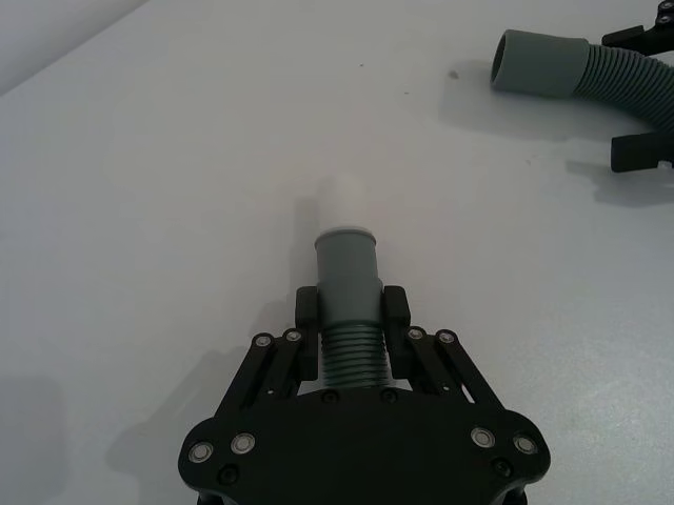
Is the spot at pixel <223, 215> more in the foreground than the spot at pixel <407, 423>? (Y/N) N
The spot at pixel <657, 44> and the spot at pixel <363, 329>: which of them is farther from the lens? the spot at pixel <657, 44>
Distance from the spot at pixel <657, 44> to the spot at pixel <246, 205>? approx. 23.4 centimetres
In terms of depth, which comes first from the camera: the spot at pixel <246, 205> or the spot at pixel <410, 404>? the spot at pixel <410, 404>
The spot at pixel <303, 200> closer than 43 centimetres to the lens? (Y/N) Y
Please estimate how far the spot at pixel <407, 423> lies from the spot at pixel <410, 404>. approx. 0.7 centimetres
